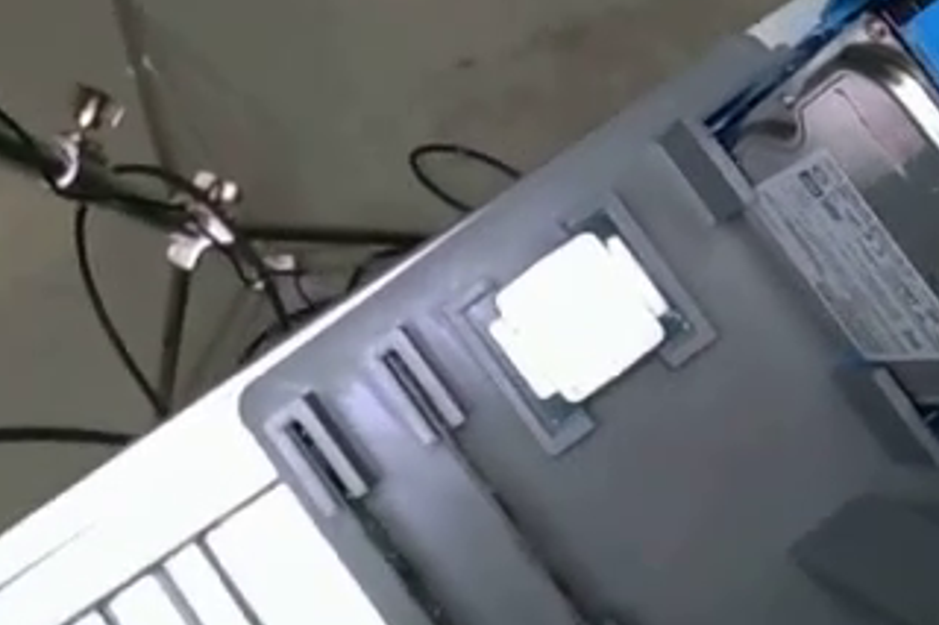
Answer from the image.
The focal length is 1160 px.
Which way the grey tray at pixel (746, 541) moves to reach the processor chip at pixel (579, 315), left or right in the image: left.
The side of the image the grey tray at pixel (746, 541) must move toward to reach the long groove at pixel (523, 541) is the left.
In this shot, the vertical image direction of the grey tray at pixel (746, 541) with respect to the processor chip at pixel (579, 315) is down.
